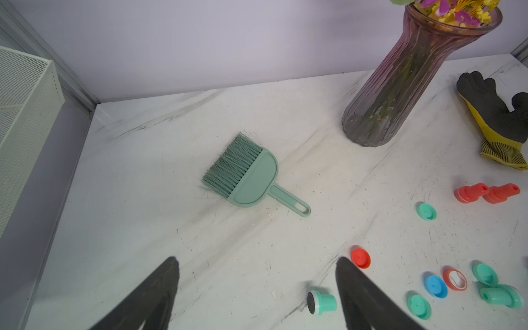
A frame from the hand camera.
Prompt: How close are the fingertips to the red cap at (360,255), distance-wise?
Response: 263 millimeters

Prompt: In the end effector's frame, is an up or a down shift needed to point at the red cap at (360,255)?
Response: down

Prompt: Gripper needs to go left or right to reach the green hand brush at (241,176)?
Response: left

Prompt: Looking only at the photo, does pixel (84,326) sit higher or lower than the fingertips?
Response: lower

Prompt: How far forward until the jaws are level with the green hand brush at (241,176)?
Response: 234 millimeters

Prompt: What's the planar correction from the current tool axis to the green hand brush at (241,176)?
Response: 35 millimeters left, then 90 millimeters down

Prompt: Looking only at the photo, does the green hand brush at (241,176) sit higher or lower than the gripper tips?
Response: higher

